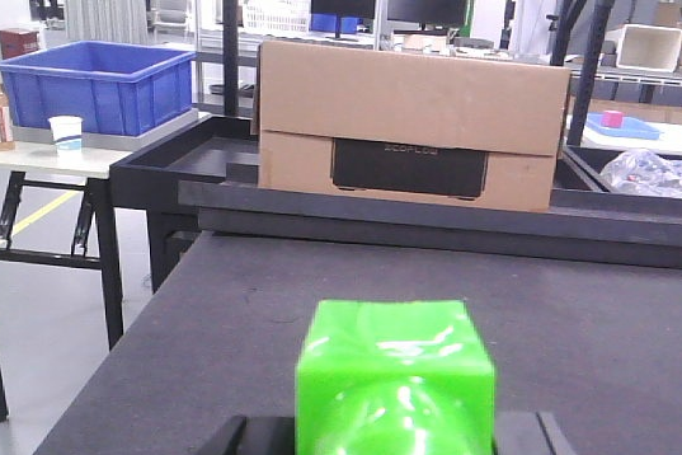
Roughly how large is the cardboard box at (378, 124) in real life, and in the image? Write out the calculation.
Actual span: about 45.2 cm
Opposite edges: (259, 113), (559, 141)
Span in pixels = sqrt((559 - 259)^2 + (141 - 113)^2) = 301 px
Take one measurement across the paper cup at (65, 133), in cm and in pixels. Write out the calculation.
Actual span: about 8.3 cm
Opposite edges: (65, 116), (65, 154)
Span in pixels = 154 - 116 = 38 px
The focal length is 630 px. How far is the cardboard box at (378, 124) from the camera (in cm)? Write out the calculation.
Depth = focal length * actual span / span in pixels = 630 * 45.2 / 301 = 94.6 cm
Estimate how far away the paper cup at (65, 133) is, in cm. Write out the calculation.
Depth = focal length * actual span / span in pixels = 630 * 8.3 / 38 = 137.6 cm
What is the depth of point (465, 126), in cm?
94.7
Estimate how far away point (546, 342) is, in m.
0.77
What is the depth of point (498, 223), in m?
0.98
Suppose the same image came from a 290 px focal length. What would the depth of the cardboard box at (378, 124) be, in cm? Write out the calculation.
Depth = focal length * actual span / span in pixels = 290 * 45.2 / 301 = 43.5 cm
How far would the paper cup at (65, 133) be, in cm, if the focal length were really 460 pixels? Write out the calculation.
Depth = focal length * actual span / span in pixels = 460 * 8.3 / 38 = 100.5 cm
